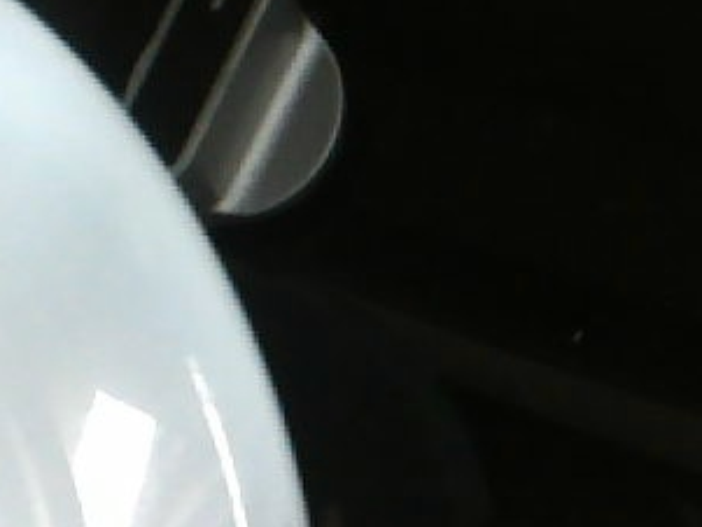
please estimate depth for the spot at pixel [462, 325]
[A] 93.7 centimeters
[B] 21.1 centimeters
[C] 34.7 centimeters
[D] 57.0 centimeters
B
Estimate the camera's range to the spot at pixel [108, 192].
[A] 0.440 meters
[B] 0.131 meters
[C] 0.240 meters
B
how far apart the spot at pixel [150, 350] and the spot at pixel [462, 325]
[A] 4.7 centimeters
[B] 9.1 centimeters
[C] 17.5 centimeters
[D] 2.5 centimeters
B
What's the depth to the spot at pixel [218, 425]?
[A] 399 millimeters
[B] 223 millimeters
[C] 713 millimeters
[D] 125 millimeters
D
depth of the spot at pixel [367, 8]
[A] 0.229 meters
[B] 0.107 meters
A
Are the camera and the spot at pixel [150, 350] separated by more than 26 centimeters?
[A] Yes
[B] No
B
